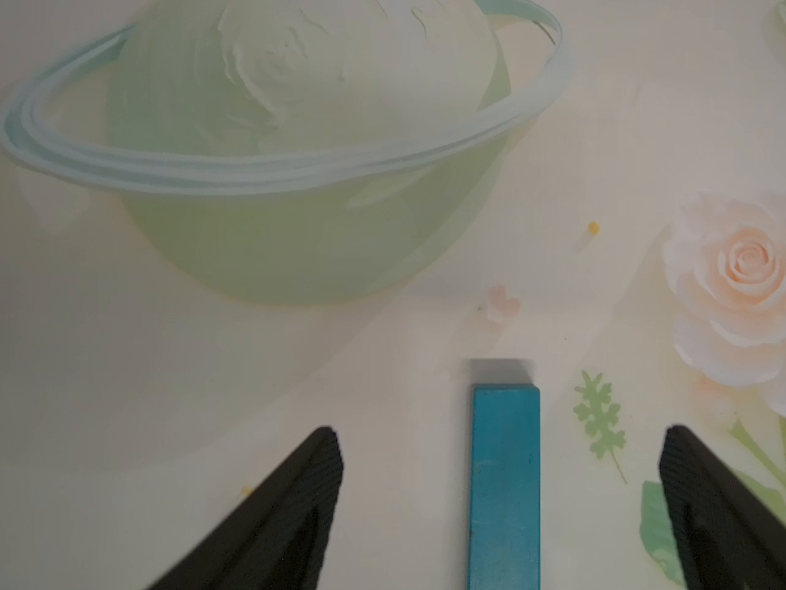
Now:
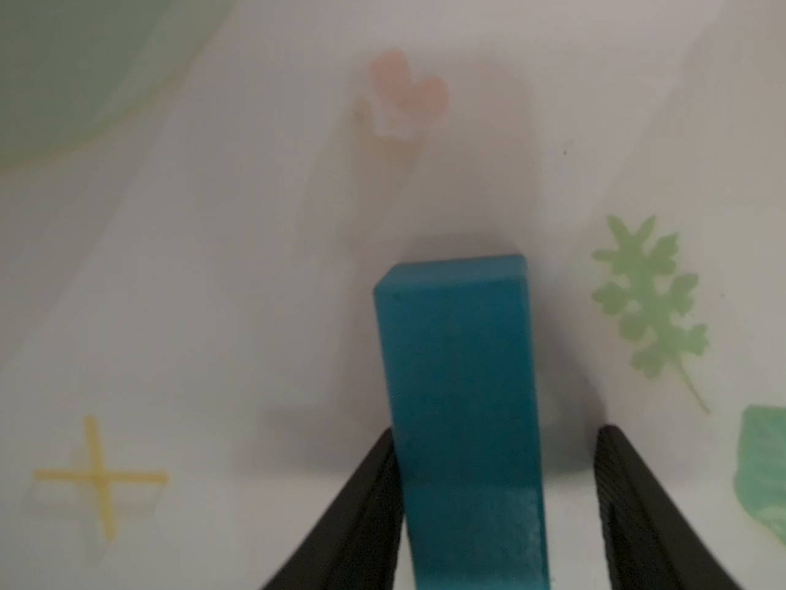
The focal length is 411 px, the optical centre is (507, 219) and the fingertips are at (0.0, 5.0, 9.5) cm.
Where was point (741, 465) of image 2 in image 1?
[643, 519]
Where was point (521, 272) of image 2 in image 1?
[538, 392]
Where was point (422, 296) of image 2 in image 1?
[494, 392]
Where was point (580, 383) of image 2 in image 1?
[562, 456]
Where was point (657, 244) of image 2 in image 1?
[603, 387]
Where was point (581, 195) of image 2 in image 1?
[569, 359]
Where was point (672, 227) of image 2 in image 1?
[609, 379]
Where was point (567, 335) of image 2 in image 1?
[557, 427]
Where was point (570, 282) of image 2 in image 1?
[562, 401]
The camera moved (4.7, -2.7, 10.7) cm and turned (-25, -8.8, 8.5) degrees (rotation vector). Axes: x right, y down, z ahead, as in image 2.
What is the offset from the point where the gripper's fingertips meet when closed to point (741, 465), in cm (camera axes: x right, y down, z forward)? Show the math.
In image 1: (643, 519)
Lens distortion: small, but non-square pixels can throw off triangulation
Depth: about 9.6 cm
Right of the camera: about 5.5 cm
Down from the camera: about 5.4 cm
From the fingertips = (right, down, depth) - fingertips = (5.5, 5.4, 9.6) - (0.0, 5.0, 9.5) = (5.5, 0.4, 0.1) cm
Would closing now pinch that exact spot? no
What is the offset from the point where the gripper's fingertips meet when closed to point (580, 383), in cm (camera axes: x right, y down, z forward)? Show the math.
In image 1: (562, 456)
Lens distortion: small, but non-square pixels can throw off triangulation
Depth: about 9.4 cm
Right of the camera: about 1.7 cm
Down from the camera: about 3.5 cm
From the fingertips = (right, down, depth) - fingertips = (1.7, 3.5, 9.4) - (0.0, 5.0, 9.5) = (1.7, -1.5, -0.1) cm
Would closing now pinch that exact spot? maybe
